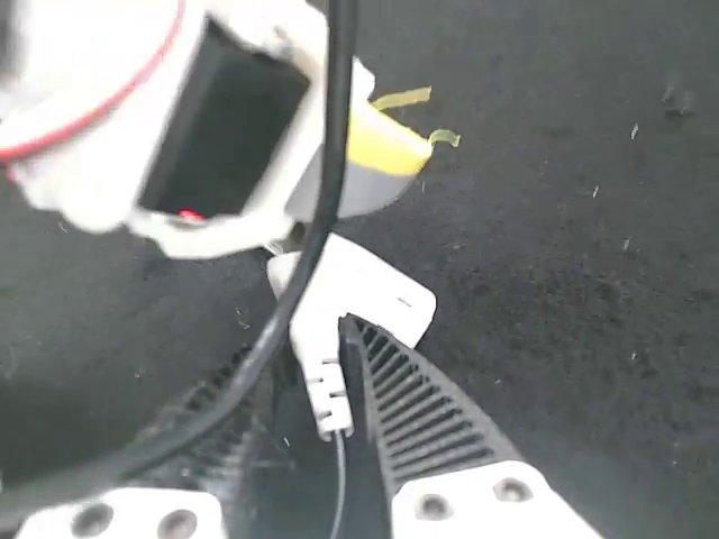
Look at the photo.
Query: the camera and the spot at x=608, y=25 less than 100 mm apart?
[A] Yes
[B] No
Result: B
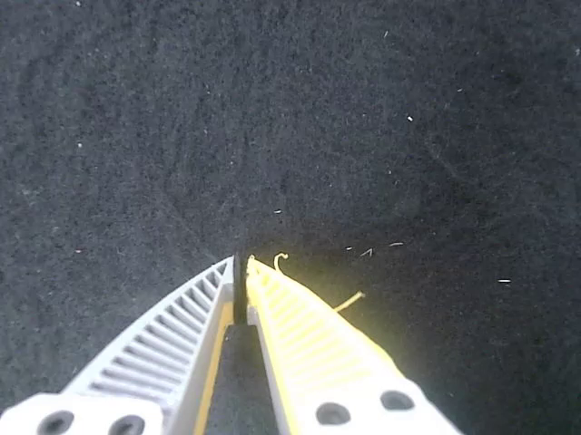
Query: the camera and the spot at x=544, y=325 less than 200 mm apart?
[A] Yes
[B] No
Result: A
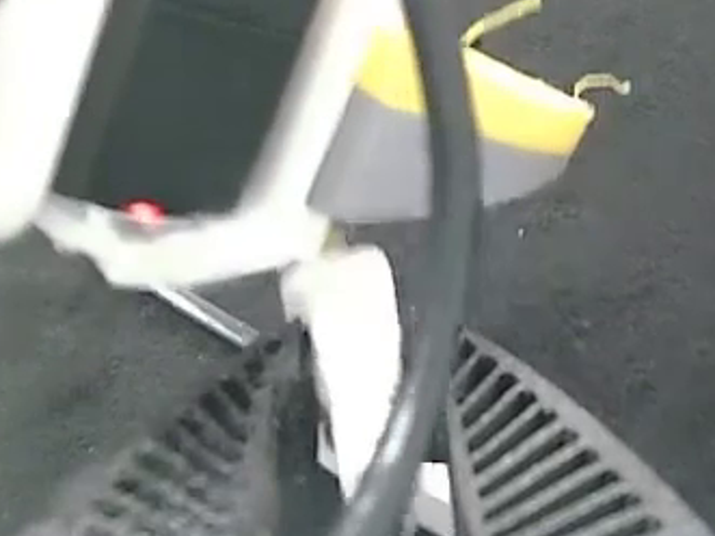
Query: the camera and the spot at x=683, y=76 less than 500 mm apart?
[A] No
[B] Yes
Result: B
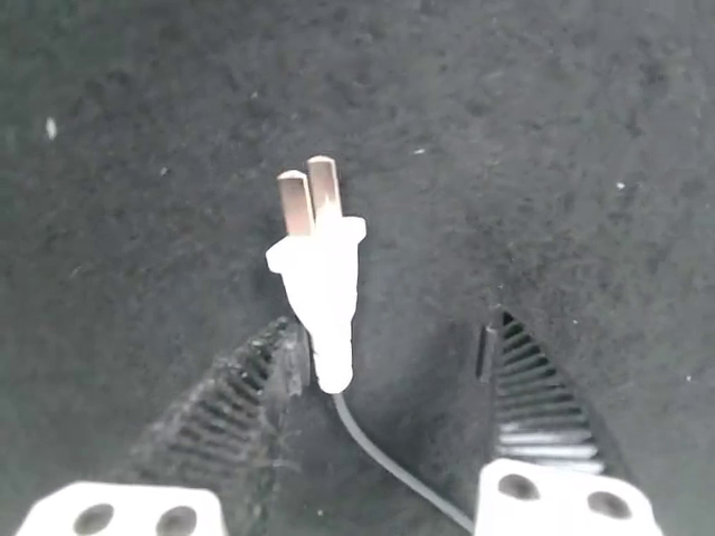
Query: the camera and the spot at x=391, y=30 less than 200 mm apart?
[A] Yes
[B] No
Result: A
